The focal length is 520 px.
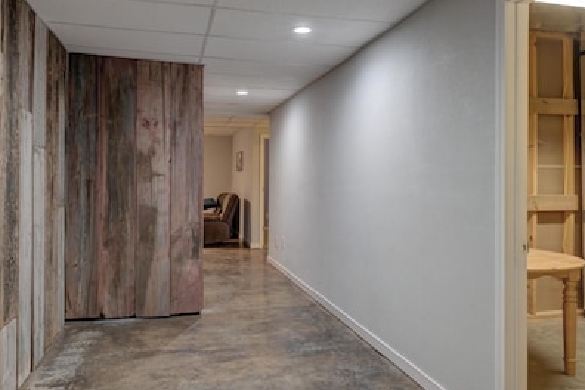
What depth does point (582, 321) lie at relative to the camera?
14.6 feet

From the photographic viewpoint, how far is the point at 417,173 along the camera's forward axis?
3170 millimetres

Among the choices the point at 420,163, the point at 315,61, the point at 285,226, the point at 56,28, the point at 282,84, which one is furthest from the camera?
the point at 285,226

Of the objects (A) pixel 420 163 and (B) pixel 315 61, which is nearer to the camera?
(A) pixel 420 163

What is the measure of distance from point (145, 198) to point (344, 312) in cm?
203

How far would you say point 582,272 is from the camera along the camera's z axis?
14.9 feet

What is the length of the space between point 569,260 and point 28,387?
3331 millimetres

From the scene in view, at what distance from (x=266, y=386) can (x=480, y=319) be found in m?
1.40

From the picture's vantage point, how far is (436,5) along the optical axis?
2.85m

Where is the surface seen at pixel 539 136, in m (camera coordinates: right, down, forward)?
(2.25, -0.53, 4.52)

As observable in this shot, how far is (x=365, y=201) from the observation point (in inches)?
162

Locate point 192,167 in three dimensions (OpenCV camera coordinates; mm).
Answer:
(-900, -260, 4914)

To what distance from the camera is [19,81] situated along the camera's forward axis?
10.3 feet

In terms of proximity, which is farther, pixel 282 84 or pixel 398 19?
pixel 282 84

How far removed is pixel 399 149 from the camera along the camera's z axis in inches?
135

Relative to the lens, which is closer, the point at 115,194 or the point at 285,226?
the point at 115,194

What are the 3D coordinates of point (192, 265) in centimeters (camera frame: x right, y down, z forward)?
(-89, 63, 494)

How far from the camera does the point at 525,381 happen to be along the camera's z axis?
2329mm

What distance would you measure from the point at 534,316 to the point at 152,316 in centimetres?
336

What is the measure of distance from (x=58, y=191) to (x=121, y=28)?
1449 mm

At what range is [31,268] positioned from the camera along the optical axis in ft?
11.7

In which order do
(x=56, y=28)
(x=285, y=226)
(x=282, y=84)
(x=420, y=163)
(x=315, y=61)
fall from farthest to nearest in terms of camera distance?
(x=285, y=226), (x=282, y=84), (x=315, y=61), (x=56, y=28), (x=420, y=163)

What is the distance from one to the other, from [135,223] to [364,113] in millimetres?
2265
